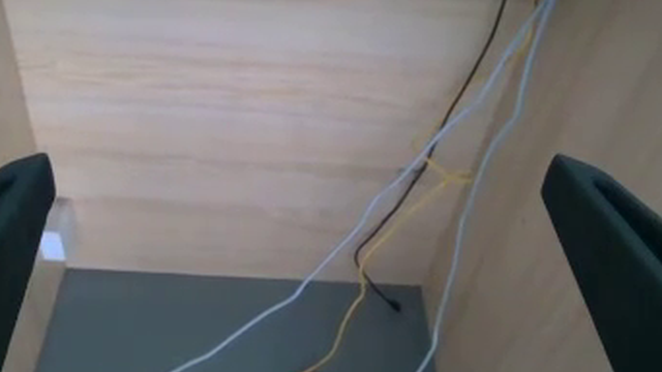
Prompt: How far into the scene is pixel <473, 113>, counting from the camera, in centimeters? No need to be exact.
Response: Roughly 110 cm.

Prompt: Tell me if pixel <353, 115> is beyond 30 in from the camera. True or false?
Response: True.

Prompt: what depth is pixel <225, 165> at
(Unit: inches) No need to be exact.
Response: About 46 in from the camera.

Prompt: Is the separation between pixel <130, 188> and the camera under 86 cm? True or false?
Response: False.

